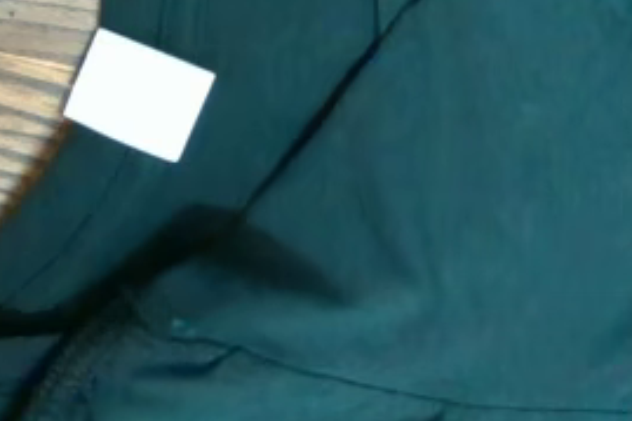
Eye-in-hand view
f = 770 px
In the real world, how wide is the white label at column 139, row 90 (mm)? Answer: Approximately 35 millimeters
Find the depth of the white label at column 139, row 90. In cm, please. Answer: Approximately 21.5 centimeters
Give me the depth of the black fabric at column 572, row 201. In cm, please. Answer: Approximately 23.8 centimeters
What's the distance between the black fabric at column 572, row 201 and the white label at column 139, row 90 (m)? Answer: Approximately 0.137 meters
